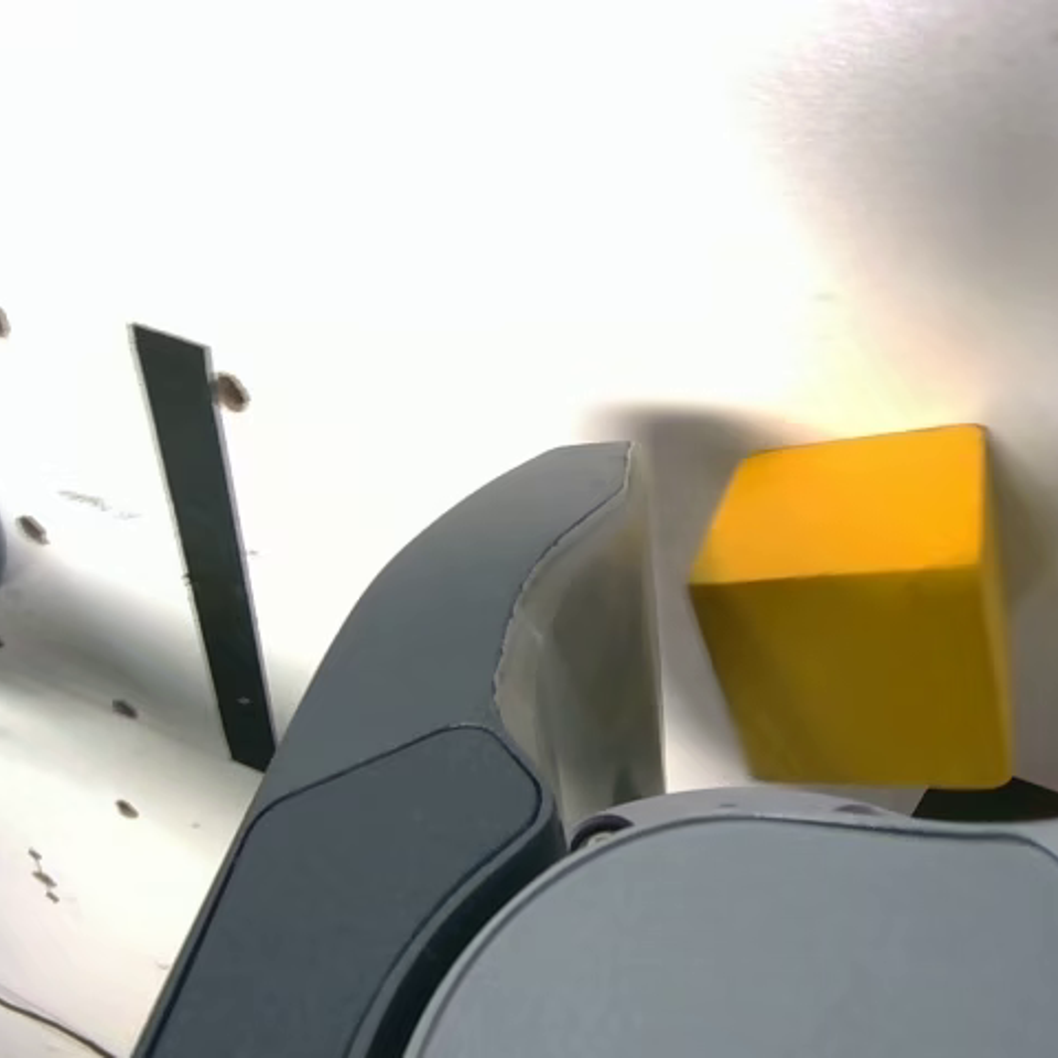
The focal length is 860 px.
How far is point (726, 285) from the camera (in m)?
0.138
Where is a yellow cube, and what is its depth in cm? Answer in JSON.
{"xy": [845, 578], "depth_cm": 11.4}
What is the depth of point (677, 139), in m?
0.129
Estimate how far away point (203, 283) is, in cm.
17.1
